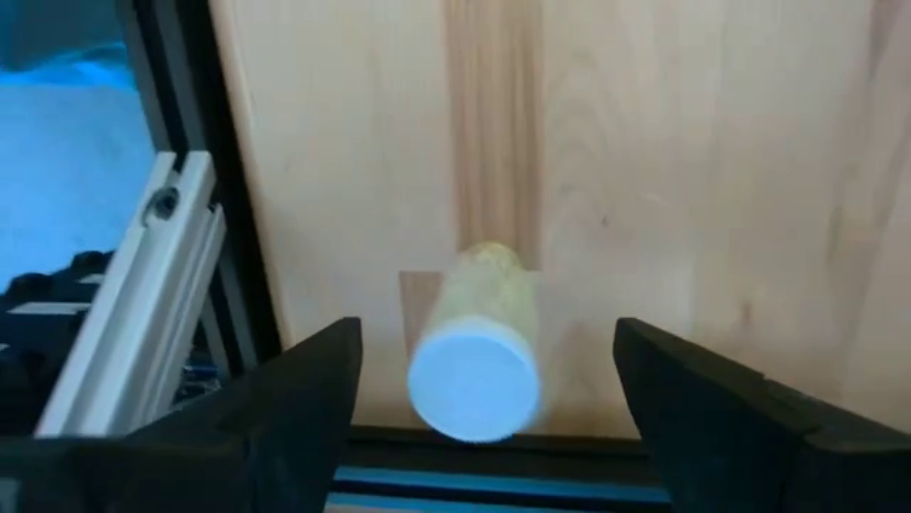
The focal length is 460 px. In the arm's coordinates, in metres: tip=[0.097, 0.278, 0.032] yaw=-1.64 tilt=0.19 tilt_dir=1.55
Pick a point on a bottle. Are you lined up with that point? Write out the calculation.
Bottle: at (477, 362)
Where the gripper would land: (498, 332)
Gap right in the image ≈ -0.001 m
Gap up in the image ≈ 0.006 m, ignoring height (the point only appears below the landing spot because of the viewpoint)
Image right, in the arm's axes = (cos(yaw), sin(yaw)) = (cos(-1.64), sin(-1.64)) = (-0.069, -0.998)
Image up, in the arm's axes = (-sin(yaw), cos(yaw)) = (0.998, -0.069)
Move = gap right · image right + gap up · image up = -0.001 · (-0.069, -0.998) + 0.006 · (0.998, -0.069) = (0.006, 0.001) m
Target = tip + move = (0.097, 0.278) + (0.006, 0.001) = (0.103, 0.279) m
Length of the move = √(0.006² + 0.001²) = 0.006 m
Lined up (within 0.02 m)? 0.006 < 0.02, so yes
